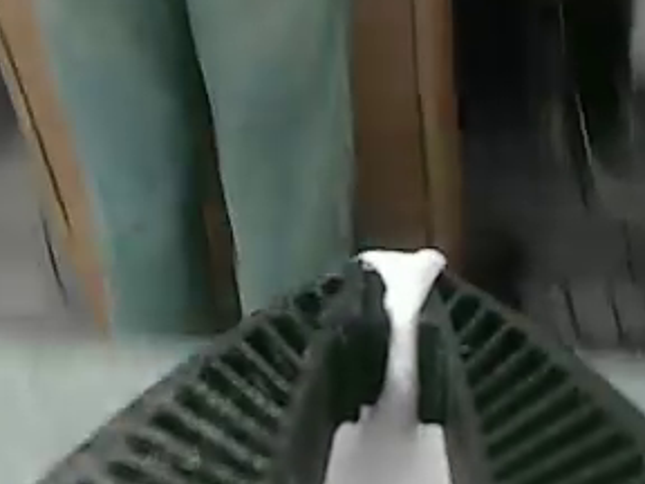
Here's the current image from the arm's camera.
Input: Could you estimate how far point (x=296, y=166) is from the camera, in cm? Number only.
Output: 104
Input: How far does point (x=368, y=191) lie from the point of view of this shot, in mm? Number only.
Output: 1339
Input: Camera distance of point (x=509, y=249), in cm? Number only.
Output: 152
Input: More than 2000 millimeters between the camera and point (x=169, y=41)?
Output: no
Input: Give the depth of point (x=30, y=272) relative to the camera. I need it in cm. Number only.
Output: 168
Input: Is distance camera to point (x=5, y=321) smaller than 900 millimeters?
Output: no
